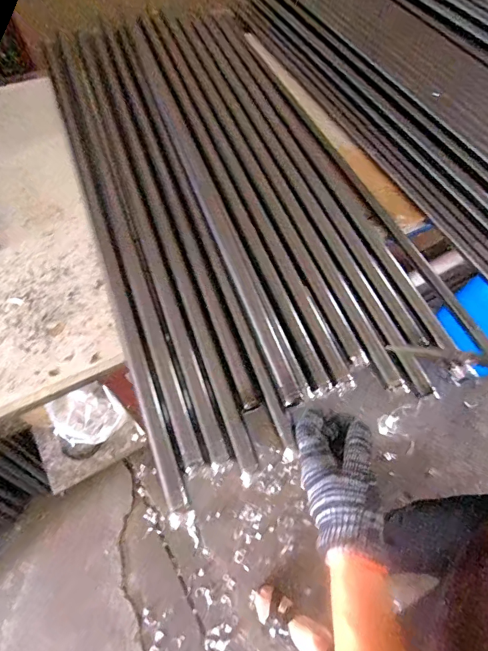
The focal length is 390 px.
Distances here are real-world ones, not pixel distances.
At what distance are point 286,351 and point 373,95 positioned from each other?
0.512 meters

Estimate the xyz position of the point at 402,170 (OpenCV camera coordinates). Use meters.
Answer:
(0.256, -0.250, 0.609)

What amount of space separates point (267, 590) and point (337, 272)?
95.4 cm

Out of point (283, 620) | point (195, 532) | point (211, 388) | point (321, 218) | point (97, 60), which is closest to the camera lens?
point (211, 388)

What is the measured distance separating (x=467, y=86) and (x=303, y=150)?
14.24 inches

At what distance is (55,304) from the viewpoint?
48.4cm

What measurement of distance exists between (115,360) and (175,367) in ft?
0.247

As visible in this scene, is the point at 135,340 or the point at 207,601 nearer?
the point at 135,340

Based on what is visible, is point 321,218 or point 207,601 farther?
point 207,601

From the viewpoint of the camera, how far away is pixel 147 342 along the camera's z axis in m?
0.452

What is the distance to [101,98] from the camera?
646 millimetres

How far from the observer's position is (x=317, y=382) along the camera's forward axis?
0.435 metres

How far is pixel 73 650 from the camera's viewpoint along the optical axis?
100.9 centimetres

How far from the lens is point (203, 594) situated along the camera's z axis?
104.9 cm

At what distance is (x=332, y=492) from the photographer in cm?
34.1

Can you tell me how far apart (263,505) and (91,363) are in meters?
0.872

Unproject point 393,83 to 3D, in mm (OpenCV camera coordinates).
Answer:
(260, -422, 652)

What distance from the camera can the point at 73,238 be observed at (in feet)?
1.724

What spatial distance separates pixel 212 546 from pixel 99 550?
30.4 cm

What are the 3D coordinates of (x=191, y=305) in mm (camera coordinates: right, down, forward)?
(-63, -25, 470)

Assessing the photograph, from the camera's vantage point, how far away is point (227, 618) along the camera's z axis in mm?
1031

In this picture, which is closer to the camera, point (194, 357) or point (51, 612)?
point (194, 357)

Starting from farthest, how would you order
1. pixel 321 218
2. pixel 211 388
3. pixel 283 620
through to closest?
1. pixel 283 620
2. pixel 321 218
3. pixel 211 388
